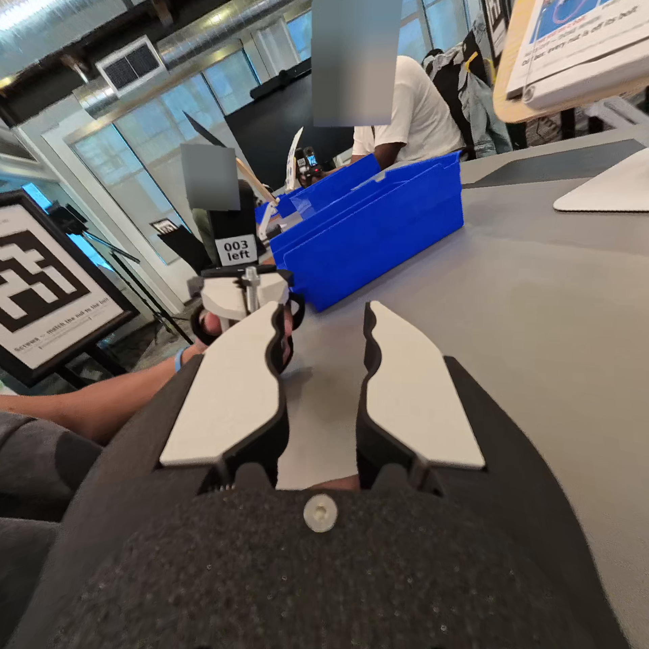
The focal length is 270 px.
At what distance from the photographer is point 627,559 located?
106mm

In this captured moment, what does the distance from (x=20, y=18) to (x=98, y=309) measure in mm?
3240

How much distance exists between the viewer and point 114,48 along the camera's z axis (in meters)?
3.332

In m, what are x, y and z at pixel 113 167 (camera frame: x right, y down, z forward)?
(-3.253, -2.414, 4.196)

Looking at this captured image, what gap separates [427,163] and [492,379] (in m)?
0.396

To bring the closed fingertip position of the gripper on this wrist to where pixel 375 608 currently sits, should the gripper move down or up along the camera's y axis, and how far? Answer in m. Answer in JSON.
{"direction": "down", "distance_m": 0.050}

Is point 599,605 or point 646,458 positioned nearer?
point 599,605

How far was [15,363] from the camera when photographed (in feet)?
1.552

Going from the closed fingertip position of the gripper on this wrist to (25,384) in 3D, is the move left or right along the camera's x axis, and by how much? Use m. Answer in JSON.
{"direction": "left", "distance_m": 0.523}

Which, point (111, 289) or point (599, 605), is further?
point (111, 289)

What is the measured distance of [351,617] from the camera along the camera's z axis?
38 mm

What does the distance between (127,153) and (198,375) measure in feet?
18.762

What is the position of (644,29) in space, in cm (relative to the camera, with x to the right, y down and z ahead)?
(23.3, -21.4, 19.8)

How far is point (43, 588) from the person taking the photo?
4.3cm

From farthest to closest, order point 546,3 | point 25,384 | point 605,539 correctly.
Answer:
point 25,384 > point 546,3 > point 605,539

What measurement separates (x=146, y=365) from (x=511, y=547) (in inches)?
150.98

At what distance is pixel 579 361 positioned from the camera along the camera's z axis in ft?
0.573

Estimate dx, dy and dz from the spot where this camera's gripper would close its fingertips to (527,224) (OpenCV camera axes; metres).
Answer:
(0.254, -0.115, 0.197)

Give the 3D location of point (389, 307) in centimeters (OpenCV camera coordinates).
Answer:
(8.0, -2.2, 33.7)

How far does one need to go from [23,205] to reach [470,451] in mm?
827

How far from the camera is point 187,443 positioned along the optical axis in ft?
0.211

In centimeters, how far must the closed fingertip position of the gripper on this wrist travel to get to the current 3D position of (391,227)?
29.1

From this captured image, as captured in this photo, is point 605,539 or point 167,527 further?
point 605,539

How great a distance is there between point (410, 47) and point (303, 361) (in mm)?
6325

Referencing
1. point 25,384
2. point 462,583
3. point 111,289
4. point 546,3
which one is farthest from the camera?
point 111,289

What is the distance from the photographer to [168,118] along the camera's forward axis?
13.615 feet

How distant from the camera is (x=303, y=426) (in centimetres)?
24.2
